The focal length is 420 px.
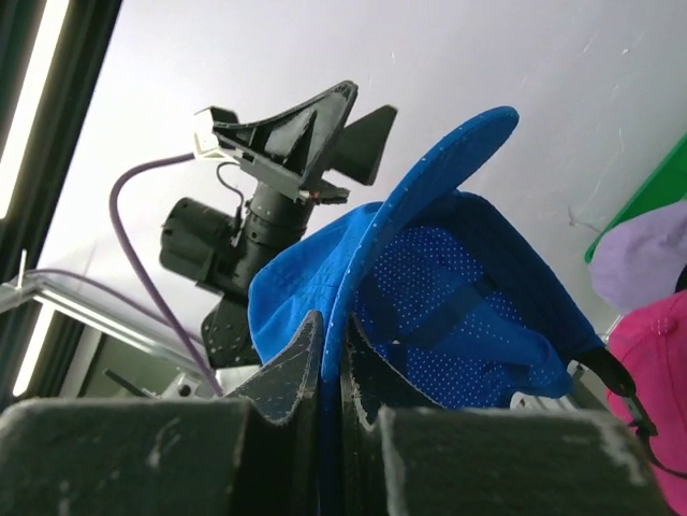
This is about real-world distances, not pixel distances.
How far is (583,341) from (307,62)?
0.595 meters

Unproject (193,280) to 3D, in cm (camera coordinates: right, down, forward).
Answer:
(-14.6, 1.8, 41.0)

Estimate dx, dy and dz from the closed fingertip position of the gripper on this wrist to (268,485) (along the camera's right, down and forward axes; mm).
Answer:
(-4, 2, -108)

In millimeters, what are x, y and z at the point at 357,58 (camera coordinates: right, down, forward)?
(23, -316, 652)

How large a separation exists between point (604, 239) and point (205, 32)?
2.138 ft

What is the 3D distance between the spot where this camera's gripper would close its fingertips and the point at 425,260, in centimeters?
7.1

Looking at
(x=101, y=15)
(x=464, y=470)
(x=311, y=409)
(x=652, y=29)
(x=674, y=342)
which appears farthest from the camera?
(x=101, y=15)

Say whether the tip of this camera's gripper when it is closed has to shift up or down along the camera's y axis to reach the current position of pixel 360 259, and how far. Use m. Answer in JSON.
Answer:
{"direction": "up", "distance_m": 0.021}

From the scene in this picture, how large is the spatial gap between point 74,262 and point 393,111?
2.215 feet

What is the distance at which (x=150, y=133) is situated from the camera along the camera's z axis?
2.292 feet

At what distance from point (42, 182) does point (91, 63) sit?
69.7 centimetres

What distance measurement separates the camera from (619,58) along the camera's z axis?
63.7 cm

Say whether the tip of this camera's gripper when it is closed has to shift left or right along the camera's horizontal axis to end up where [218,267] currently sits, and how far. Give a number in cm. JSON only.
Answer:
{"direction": "left", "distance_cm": 11.7}

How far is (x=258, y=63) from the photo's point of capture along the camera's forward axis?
2.165ft

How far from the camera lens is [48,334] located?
331.4cm

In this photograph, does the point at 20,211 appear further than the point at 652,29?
Yes

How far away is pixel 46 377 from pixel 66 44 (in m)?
2.765

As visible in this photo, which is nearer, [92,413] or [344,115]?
[92,413]

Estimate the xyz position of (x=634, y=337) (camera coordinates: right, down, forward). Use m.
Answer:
(0.220, 0.057, 0.314)

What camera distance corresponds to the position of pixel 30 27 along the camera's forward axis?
178.4 centimetres

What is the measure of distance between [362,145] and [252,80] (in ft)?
1.148

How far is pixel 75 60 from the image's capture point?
2.127 m

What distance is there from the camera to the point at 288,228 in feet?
1.289

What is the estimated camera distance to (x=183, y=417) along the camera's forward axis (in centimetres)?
3.3

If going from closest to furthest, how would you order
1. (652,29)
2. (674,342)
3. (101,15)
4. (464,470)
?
(464,470) → (674,342) → (652,29) → (101,15)

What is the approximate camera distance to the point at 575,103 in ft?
2.159
